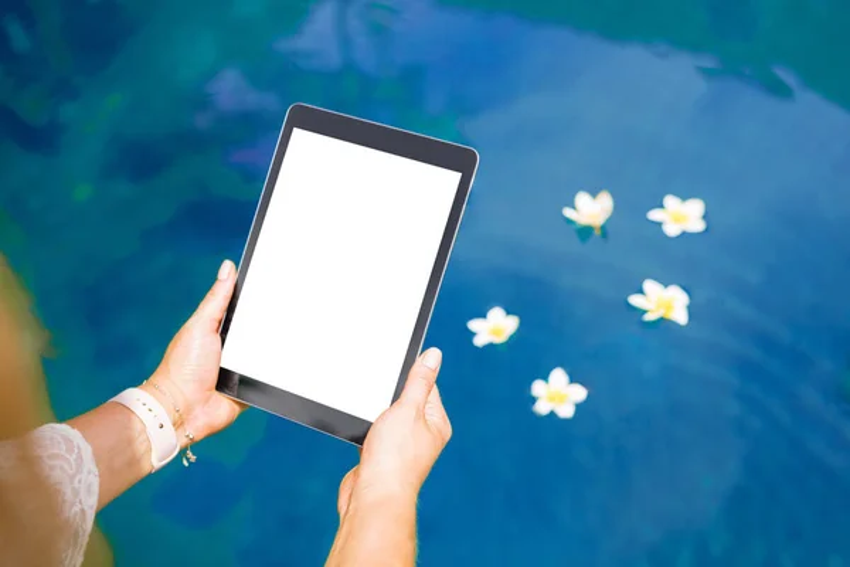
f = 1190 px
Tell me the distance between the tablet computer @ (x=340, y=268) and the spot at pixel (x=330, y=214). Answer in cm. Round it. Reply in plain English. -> The direct distance between the tablet computer @ (x=340, y=268) and the spot at pixel (x=330, y=214) works out to 4 centimetres.
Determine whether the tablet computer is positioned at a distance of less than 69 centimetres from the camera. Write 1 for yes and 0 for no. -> 0
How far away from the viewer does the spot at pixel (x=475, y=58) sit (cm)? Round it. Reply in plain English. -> The distance from the camera to the spot at pixel (x=475, y=58) is 102 centimetres.
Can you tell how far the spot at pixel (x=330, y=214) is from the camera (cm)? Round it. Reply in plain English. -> The spot at pixel (x=330, y=214) lies at roughly 91 centimetres from the camera.
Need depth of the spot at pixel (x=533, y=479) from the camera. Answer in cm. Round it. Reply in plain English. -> The z-distance from the camera to the spot at pixel (x=533, y=479) is 97 centimetres.
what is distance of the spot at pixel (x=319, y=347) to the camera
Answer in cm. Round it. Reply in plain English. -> The scene depth at the spot at pixel (x=319, y=347) is 91 centimetres.
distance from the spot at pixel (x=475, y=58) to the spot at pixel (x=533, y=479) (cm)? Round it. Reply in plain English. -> The real-world distance between the spot at pixel (x=475, y=58) and the spot at pixel (x=533, y=479) is approximately 36 centimetres.
